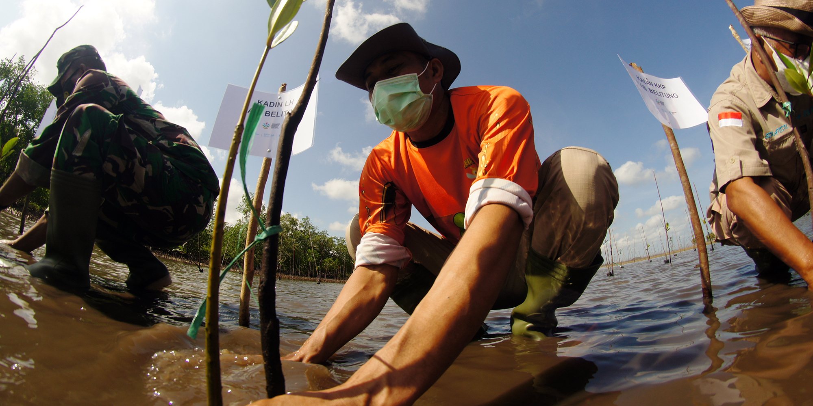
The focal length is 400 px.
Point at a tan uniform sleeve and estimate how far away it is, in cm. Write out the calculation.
Pixel: (735, 143)
Endpoints: (722, 100), (743, 176)
Apparent size = sqrt((743 - 722)^2 + (176 - 100)^2) = 79 px
Actual size ≈ 23.4 cm
Distance = focal length * actual size / apparent size = 400 * 23.4 / 79 = 118.5 cm
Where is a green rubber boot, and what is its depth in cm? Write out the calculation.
Pixel: (69, 230)
Endpoints: (61, 286), (77, 174)
Apparent size = sqrt((77 - 61)^2 + (286 - 174)^2) = 113 px
Actual size ≈ 29.8 cm
Distance = focal length * actual size / apparent size = 400 * 29.8 / 113 = 105.5 cm
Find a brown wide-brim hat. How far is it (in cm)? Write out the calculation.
Pixel: (392, 44)
Endpoints: (339, 66), (453, 52)
Apparent size = sqrt((453 - 339)^2 + (66 - 52)^2) = 115 px
Actual size ≈ 32.7 cm
Distance = focal length * actual size / apparent size = 400 * 32.7 / 115 = 113.7 cm
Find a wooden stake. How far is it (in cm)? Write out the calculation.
Pixel: (249, 238)
Endpoints: (240, 324), (283, 83)
Apparent size = sqrt((283 - 240)^2 + (324 - 83)^2) = 245 px
Actual size ≈ 80.2 cm
Distance = focal length * actual size / apparent size = 400 * 80.2 / 245 = 130.9 cm
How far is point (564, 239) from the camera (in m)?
1.015
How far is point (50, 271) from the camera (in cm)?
99.6
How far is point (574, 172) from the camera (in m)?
0.983
